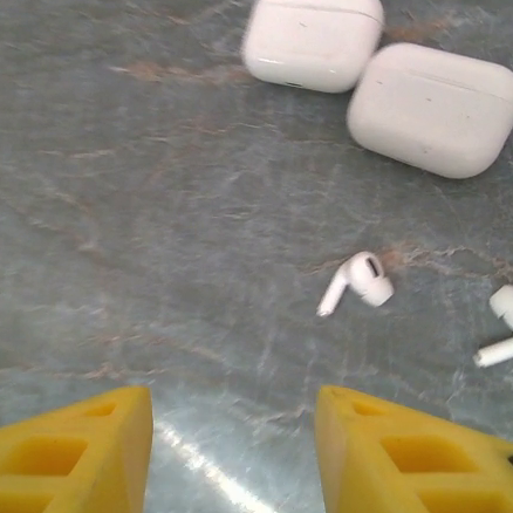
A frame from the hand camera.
(1) Which half of the photo, right or left, would you crop off to get rid of the white earbud at column 361, row 273?
Solution: Right
(2) Which side should I shove the pale pinkish-white charging case at column 433, row 109 from, left or right, so it slides out of the frame across the closer side edge?
Solution: Left
